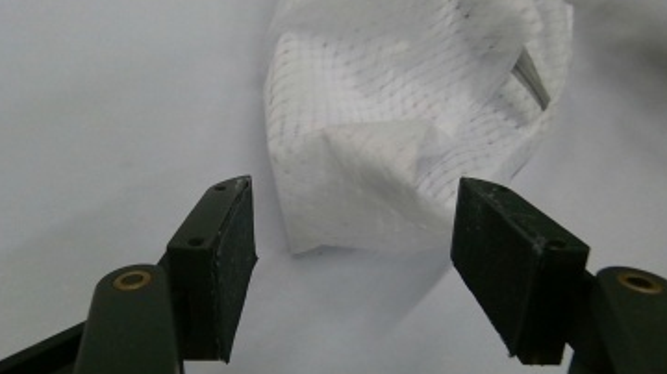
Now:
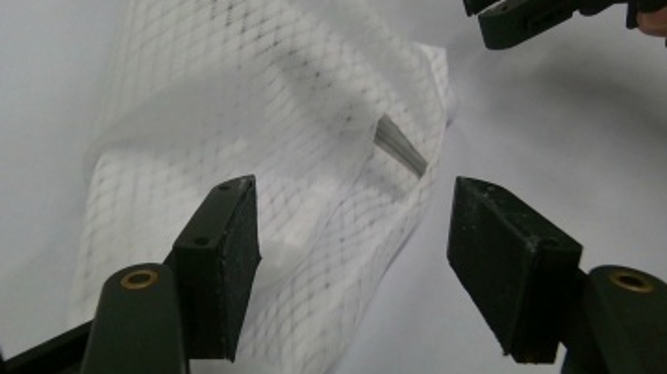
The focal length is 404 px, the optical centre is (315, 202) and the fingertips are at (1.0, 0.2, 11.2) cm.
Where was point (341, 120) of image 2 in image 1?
[487, 42]
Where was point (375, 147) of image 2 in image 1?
[510, 75]
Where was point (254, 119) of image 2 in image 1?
[418, 24]
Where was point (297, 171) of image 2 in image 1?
[437, 85]
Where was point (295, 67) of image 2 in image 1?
out of view
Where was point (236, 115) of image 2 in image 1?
[402, 18]
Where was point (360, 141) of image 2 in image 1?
[499, 66]
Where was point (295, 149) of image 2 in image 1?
[441, 63]
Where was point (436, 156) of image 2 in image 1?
[557, 95]
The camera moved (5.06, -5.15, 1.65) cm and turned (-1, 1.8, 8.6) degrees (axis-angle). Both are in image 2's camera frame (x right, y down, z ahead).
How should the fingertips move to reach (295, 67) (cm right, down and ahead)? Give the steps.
In image 1: out of view, so can't triangulate
Depth by eye ≈ 17.1 cm
Right of the camera = (x − centre x) × depth / focal length = (295 − 315) × 17.1 / 404 = -0.8 cm
Down from the camera = (y − centre y) × depth / focal length = (67 − 202) × 17.1 / 404 = -5.7 cm
From the fingertips = (right, down, depth) − fingertips = (-0.8, -5.7, 17.1) − (1.0, 0.2, 11.2) = (-1.8, -5.9, 5.9) cm
Between the fingers? no
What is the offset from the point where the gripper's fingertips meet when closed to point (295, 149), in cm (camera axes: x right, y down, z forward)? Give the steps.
In image 1: (441, 63)
Lens distortion: small
Without the rotation = (441, 63) rotated by (1, -1.8, -8.6) degrees = (405, 40)
Parallax in x = 405 − 295 = 110 px
Pixels from centre = 405 − 315 = 90 px
Depth = (focal length × move right − pixels from centre × move ahead) / parallax = (404 × 5.06 − 90 × 1.65) / 110 = (2044.24 − 148.5) / 110 = 1895.74 / 110 = 17.2 cm
Right of the camera = (x − centre x) × depth / focal length = (295 − 315) × 17.2 / 404 = -0.9 cm
Down from the camera = (y − centre y) × depth / focal length = (149 − 202) × 17.2 / 404 = -2.3 cm
From the fingertips = (right, down, depth) − fingertips = (-0.9, -2.3, 17.2) − (1.0, 0.2, 11.2) = (-1.9, -2.5, 6.0) cm
Between the fingers? no
